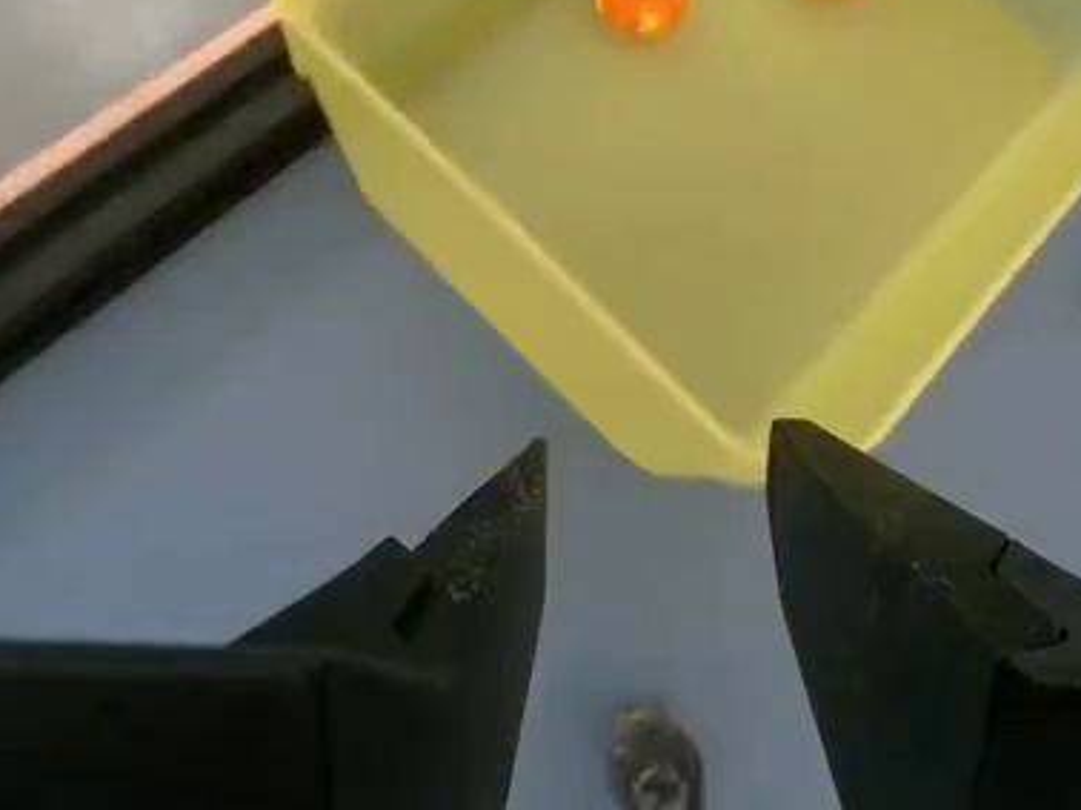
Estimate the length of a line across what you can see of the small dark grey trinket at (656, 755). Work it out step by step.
Physical span ≈ 1.7 cm
Edge pixels: (610, 755), (699, 755)
Apparent span = 699 - 610 = 89 px
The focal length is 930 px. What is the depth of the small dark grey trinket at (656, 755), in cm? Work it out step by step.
Distance = focal length · physical span / apparent span = 930 · 1.7 / 89 = 17.8 cm
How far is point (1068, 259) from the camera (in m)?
0.229
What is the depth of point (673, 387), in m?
0.134
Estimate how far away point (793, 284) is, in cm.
21.4
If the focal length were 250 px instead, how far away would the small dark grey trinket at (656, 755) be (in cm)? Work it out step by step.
Distance = focal length · physical span / apparent span = 250 · 1.7 / 89 = 4.8 cm
